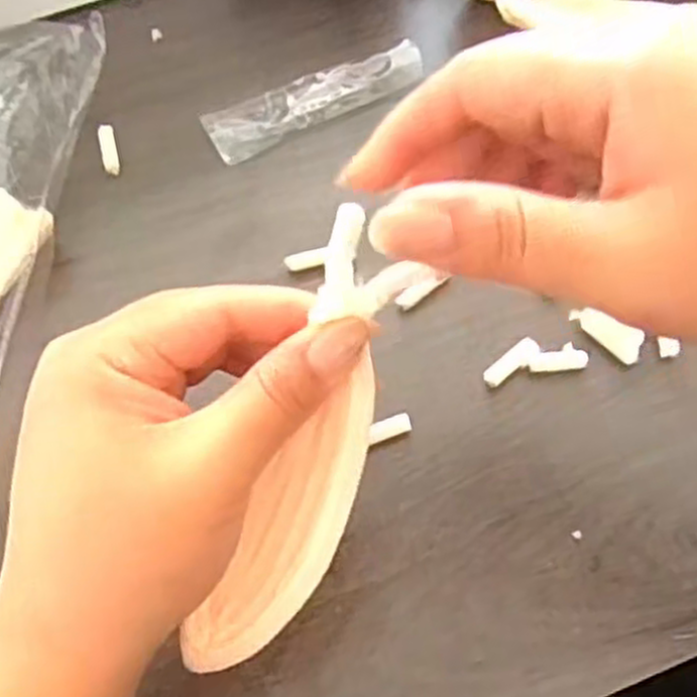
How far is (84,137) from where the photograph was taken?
1.299 ft

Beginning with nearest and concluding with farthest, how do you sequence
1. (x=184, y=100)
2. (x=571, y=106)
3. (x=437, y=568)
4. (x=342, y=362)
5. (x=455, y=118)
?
(x=571, y=106)
(x=455, y=118)
(x=342, y=362)
(x=437, y=568)
(x=184, y=100)

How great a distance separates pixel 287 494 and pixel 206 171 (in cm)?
20.7

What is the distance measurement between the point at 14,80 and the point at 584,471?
0.301 metres

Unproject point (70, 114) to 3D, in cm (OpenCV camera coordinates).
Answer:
(-13.3, -11.2, 37.9)

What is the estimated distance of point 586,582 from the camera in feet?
0.942

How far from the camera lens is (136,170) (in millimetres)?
393

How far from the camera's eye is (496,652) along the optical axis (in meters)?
0.278

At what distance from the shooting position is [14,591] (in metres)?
0.200

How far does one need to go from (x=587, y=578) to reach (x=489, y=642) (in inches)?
1.69

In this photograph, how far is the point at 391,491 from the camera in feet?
1.000

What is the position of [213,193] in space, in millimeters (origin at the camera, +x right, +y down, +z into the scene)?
(-66, -75, 386)

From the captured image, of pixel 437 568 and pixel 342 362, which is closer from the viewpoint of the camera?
pixel 342 362

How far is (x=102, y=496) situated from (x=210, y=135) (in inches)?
9.90

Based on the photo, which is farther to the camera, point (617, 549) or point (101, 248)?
point (101, 248)

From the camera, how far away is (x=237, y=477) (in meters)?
0.207

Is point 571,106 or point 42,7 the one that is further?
point 42,7

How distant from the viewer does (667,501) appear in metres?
0.300

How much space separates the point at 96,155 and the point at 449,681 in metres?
0.291

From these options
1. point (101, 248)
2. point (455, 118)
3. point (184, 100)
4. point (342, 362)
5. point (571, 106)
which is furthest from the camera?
point (184, 100)

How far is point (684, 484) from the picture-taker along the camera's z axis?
0.995ft

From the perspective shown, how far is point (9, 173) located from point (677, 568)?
316 millimetres

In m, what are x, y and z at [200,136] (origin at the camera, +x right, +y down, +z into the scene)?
(-0.075, -0.107, 0.402)
